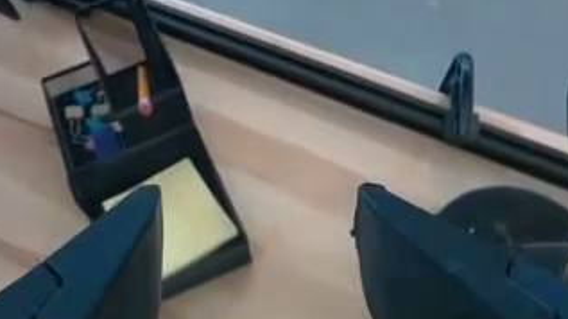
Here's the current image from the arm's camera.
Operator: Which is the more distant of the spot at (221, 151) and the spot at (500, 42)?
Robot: The spot at (500, 42)
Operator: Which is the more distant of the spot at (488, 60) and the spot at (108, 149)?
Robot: The spot at (488, 60)
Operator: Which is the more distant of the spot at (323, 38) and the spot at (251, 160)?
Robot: The spot at (323, 38)
